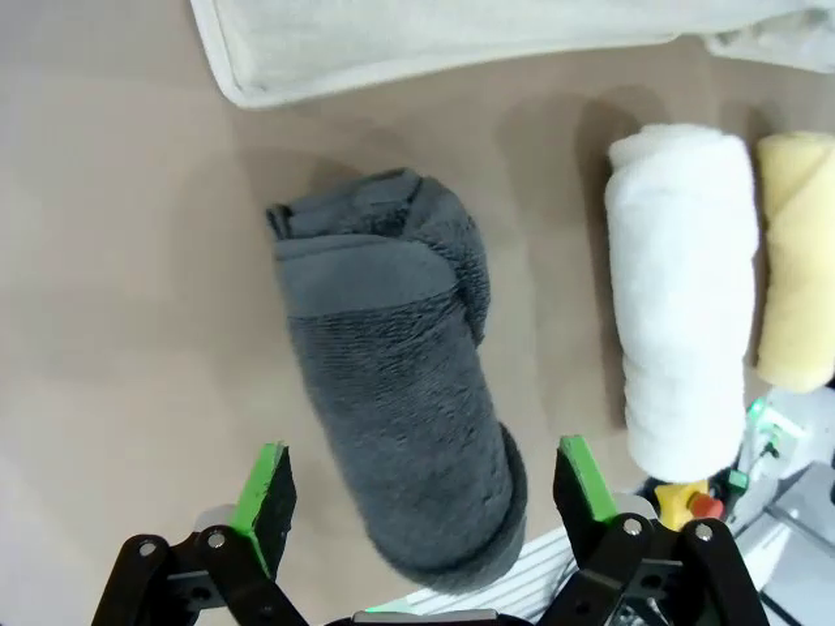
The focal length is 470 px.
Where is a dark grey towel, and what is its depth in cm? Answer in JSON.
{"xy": [381, 254], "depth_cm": 14.4}
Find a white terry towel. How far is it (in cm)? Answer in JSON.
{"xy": [680, 189], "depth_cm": 19.4}
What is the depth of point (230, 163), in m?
0.187
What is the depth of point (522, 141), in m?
0.227
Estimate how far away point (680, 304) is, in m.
0.216
